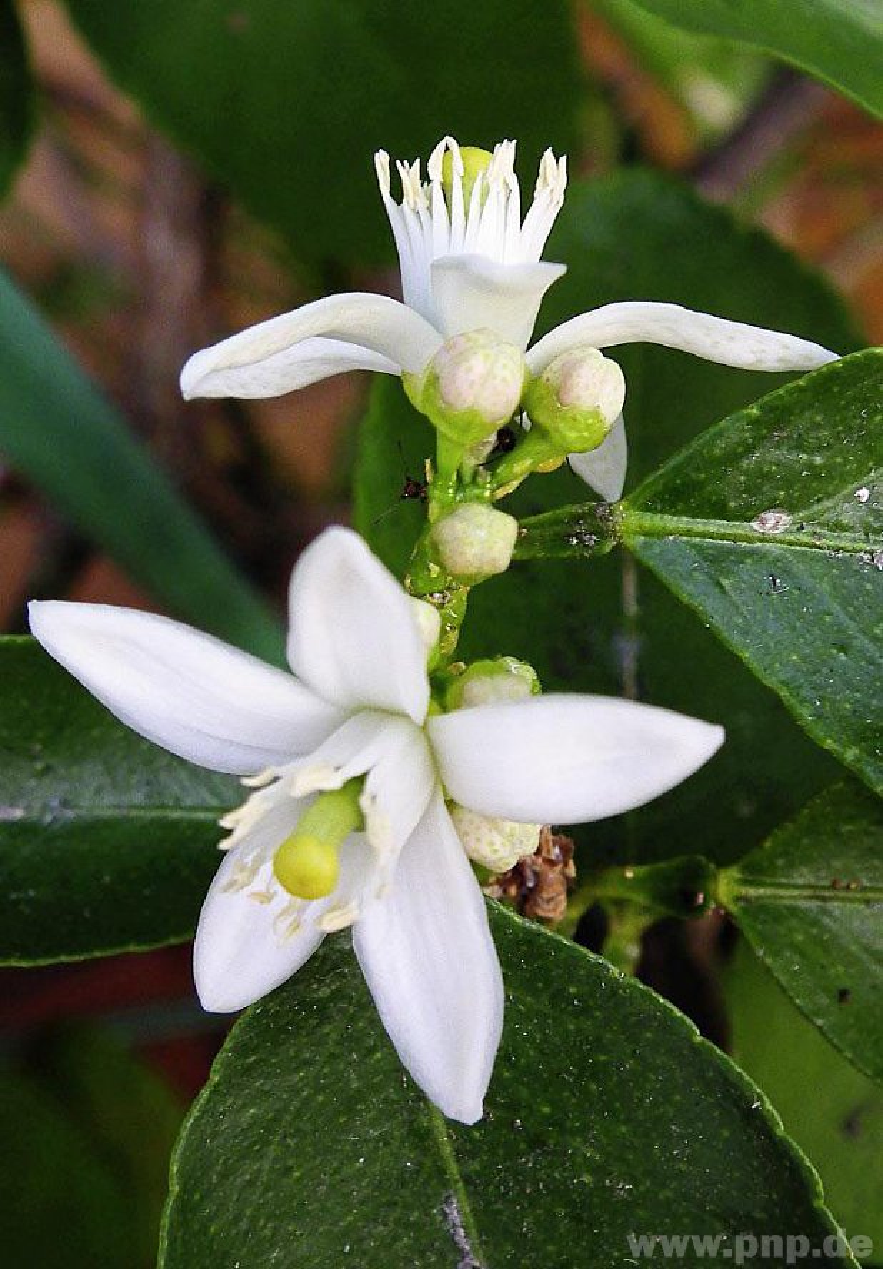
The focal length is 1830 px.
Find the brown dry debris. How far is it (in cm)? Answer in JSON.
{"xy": [539, 879], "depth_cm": 10.4}
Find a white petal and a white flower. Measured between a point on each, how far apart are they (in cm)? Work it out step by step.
White petal: at (436, 969), depth: about 8.7 cm
White flower: at (402, 792), depth: about 8.6 cm
Difference in the image plane: about 0.9 cm
Depth difference = 8.7 - 8.6 = 0.1 cm
Distance = sqrt(difference in the image plane^2 + depth difference^2) = sqrt(0.9^2 + 0.1^2) = 0.9 cm
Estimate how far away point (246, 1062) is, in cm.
9.8
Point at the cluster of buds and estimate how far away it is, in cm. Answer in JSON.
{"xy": [476, 422], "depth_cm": 9.0}
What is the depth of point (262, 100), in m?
0.144
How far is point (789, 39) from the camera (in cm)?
9.9
